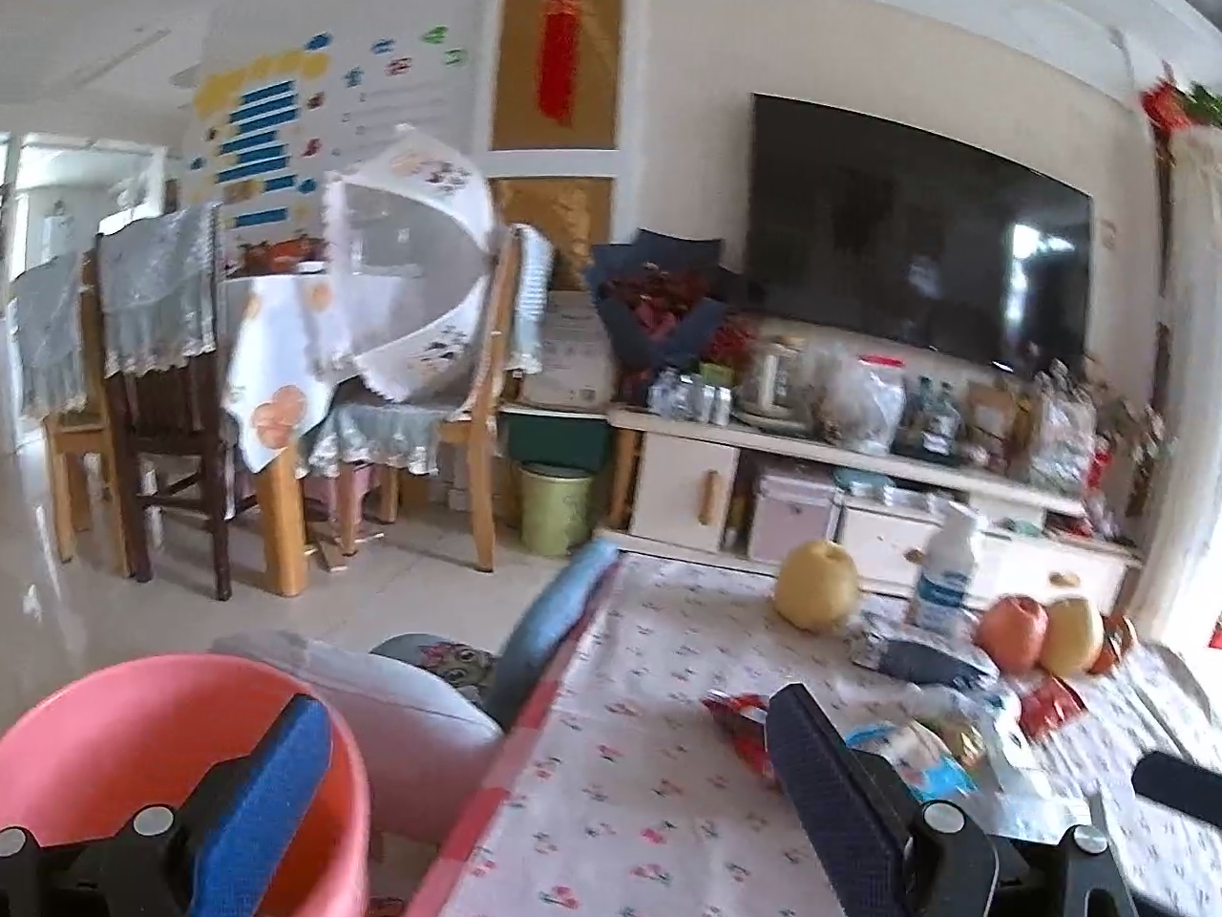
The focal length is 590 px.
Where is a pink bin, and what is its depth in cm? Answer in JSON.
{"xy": [134, 734], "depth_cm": 26.1}
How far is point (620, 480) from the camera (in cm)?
155.8
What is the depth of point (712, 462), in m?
1.436
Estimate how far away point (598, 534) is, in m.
1.603
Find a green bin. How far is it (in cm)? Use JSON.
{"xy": [558, 522], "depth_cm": 165.4}
